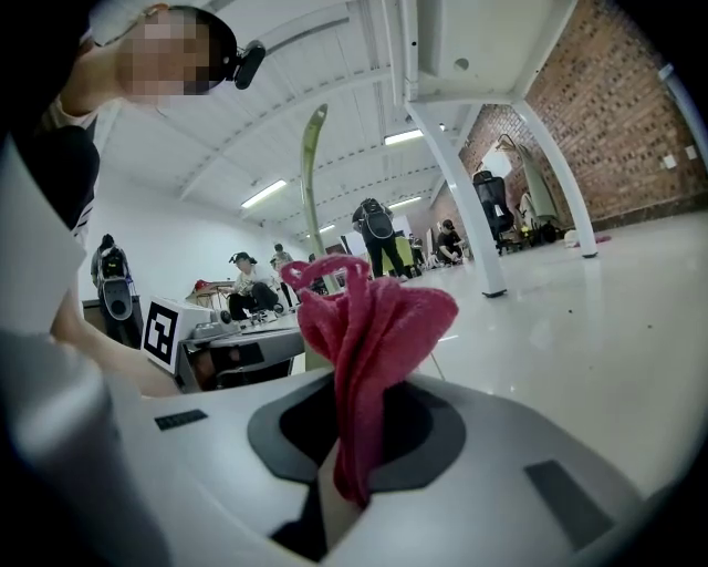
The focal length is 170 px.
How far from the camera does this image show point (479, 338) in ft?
0.729

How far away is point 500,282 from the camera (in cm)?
36.4

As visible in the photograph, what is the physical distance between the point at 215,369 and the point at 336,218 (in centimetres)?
656.0

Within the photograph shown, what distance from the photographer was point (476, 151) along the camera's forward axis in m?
2.365

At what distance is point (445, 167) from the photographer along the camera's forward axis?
39.9 centimetres

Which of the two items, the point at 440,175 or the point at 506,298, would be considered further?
the point at 440,175

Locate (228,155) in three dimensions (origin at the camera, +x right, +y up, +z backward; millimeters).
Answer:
(-2203, 2198, -1973)

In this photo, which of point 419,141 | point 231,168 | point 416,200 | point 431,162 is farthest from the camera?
point 416,200

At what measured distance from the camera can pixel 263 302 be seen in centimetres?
190.7

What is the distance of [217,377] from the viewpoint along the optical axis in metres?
0.123

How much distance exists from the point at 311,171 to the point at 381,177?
16.576 feet

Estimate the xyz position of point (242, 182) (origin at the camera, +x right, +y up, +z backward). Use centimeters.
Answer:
(-249.1, 222.1, -284.2)

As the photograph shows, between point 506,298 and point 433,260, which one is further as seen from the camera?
point 433,260

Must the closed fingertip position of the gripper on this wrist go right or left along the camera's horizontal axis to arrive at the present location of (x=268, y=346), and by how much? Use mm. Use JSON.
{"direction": "left", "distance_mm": 74}

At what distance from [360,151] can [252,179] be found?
7.938 feet

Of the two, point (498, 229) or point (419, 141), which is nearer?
point (498, 229)

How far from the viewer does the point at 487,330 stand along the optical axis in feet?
0.769

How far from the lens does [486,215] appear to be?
5.836ft

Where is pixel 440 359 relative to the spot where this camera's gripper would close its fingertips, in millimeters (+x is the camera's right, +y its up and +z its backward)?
(124, -53, -106)

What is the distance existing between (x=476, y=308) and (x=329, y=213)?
607.0cm

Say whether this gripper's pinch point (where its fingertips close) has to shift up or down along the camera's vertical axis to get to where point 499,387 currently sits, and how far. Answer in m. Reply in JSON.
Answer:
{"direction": "down", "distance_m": 0.047}

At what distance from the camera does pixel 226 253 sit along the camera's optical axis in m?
3.232

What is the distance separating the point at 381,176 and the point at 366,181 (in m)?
0.428

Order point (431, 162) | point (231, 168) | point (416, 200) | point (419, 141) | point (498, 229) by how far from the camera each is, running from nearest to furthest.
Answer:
point (498, 229) → point (231, 168) → point (419, 141) → point (431, 162) → point (416, 200)

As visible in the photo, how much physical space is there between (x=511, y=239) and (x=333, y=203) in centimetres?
480.6

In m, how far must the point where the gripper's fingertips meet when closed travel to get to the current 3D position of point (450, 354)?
0.181

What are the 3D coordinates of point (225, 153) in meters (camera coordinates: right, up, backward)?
(-2.197, 2.173, -1.879)
